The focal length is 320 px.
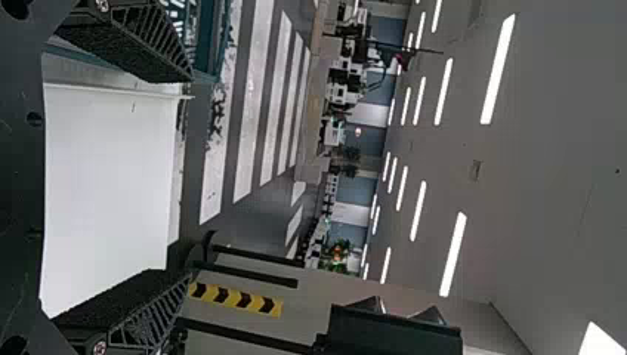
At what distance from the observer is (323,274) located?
3.199 meters

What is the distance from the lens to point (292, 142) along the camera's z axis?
5.922 m

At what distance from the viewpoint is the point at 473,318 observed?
2.734 m

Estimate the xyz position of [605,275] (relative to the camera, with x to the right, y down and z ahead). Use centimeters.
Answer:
(170.1, 58.3, 185.4)

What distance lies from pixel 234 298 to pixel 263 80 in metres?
2.355

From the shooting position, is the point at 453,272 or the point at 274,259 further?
the point at 453,272

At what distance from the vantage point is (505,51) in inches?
146.83

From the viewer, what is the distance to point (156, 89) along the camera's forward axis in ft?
1.942

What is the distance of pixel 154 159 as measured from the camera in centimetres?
64.7

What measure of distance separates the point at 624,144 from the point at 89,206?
2.601 meters

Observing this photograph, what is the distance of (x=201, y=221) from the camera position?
2.704 metres

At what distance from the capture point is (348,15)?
813.4 centimetres

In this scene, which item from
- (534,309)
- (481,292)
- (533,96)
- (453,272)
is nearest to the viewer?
(534,309)

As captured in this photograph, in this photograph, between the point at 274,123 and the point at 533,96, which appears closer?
the point at 533,96

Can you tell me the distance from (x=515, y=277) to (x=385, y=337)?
1.707m

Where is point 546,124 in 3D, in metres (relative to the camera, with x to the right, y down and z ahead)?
(1.972, -0.433, 2.692)

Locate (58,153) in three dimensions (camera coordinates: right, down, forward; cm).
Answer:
(-34.8, -3.1, 43.3)

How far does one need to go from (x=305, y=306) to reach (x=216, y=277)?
809mm

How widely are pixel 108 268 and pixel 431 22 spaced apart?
9853 millimetres

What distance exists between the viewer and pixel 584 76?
7.627ft

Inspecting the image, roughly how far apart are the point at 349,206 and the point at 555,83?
1274.2cm

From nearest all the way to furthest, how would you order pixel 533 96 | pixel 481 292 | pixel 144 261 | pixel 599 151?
pixel 144 261
pixel 599 151
pixel 533 96
pixel 481 292

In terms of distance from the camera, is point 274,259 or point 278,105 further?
point 278,105
